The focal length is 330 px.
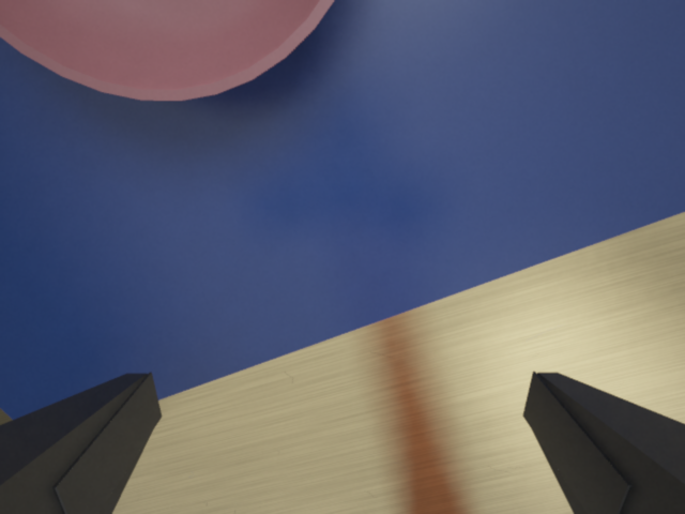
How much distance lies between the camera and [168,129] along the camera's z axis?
13.7cm

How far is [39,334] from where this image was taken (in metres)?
0.177

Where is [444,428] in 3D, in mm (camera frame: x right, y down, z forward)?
(63, 106, 201)

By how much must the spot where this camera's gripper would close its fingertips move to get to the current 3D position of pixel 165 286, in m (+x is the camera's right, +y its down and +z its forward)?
(-0.090, -0.022, 0.077)

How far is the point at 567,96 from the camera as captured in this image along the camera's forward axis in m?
0.131

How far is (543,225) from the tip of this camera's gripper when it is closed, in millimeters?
124

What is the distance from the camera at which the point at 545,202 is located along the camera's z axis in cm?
14.8

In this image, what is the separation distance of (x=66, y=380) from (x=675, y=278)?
0.332 m

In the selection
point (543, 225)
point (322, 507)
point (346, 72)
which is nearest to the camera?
point (346, 72)

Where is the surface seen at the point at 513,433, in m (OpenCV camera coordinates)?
(0.106, 0.109, 0.202)

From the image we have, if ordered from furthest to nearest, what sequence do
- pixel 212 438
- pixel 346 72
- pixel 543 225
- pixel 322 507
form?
pixel 322 507
pixel 212 438
pixel 543 225
pixel 346 72

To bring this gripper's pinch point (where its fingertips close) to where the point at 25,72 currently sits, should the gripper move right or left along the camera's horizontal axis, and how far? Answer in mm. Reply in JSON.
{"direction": "left", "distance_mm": 127}

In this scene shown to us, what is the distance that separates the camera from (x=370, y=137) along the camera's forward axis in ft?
0.453

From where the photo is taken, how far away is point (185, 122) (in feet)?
0.448

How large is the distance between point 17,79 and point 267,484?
0.256m

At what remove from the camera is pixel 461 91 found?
13.1 cm

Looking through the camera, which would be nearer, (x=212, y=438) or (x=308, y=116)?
(x=308, y=116)

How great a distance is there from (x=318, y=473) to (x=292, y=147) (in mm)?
207

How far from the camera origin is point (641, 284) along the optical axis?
6.42 inches

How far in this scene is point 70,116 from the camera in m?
0.136

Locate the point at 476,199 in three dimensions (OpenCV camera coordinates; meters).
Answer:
(0.061, -0.026, 0.147)

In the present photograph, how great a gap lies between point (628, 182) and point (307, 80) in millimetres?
146

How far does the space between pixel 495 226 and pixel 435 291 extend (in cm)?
4.2

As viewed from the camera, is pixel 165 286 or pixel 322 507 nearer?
pixel 165 286

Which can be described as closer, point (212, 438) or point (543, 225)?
point (543, 225)

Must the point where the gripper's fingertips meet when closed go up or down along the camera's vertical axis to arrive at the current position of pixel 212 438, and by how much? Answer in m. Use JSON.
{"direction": "down", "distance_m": 0.078}

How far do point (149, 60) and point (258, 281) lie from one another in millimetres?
98
